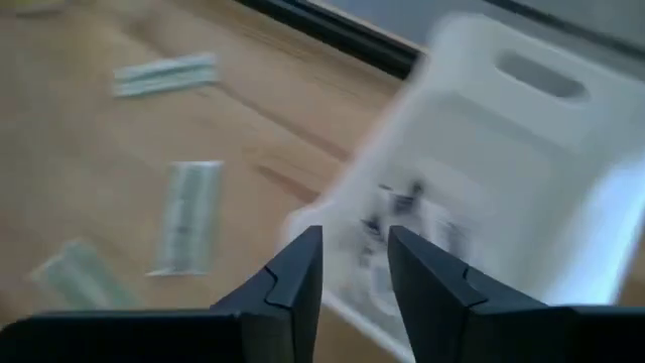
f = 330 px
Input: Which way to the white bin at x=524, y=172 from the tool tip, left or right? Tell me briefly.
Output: I'm going with right.
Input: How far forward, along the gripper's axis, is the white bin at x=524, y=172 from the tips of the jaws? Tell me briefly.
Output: 13.2 centimeters or so.
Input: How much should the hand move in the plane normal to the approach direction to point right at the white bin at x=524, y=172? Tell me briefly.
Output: Go 13.4 centimeters right and 2.2 centimeters down.
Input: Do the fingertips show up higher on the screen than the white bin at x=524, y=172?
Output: No.
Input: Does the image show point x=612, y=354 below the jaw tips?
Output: Yes.
